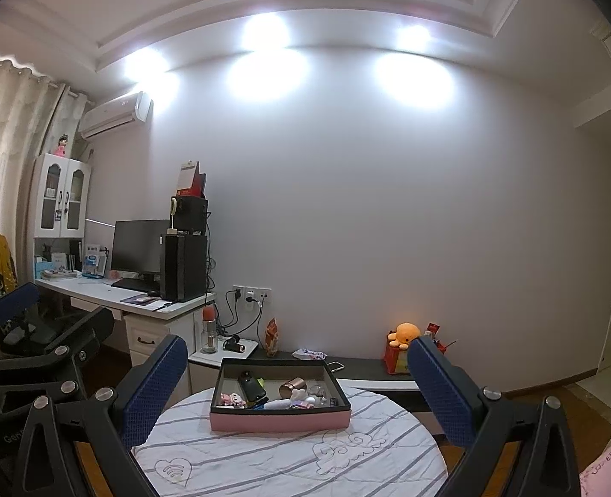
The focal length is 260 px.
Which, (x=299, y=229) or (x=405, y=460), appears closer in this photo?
(x=405, y=460)

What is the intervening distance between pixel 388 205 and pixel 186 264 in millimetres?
1157

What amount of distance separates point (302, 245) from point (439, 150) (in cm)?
104.9

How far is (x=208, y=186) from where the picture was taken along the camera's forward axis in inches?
61.70

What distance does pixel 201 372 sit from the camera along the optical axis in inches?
46.80

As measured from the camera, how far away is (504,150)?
1.357 m

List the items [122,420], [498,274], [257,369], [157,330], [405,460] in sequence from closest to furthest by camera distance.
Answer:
[122,420], [405,460], [257,369], [157,330], [498,274]

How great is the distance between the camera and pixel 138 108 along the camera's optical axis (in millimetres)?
1507

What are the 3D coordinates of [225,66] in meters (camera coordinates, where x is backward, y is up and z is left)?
(-1.566, 1.367, 0.574)

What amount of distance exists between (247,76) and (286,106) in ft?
1.364

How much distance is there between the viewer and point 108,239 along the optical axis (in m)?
1.672

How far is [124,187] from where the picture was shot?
5.436 feet

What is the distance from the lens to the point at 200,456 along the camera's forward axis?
30.9 centimetres

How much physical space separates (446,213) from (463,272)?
1.212 feet

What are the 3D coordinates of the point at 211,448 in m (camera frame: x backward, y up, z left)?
(-0.337, -0.343, 0.159)

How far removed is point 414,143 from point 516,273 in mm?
1096

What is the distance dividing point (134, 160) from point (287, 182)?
1244mm

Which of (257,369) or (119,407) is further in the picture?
(257,369)

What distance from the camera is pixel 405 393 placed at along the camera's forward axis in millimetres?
1092

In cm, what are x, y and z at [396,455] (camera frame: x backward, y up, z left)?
(-33.8, -36.0, -16.5)

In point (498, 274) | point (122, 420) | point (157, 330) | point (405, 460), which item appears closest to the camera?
point (122, 420)

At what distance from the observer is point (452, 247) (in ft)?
4.627
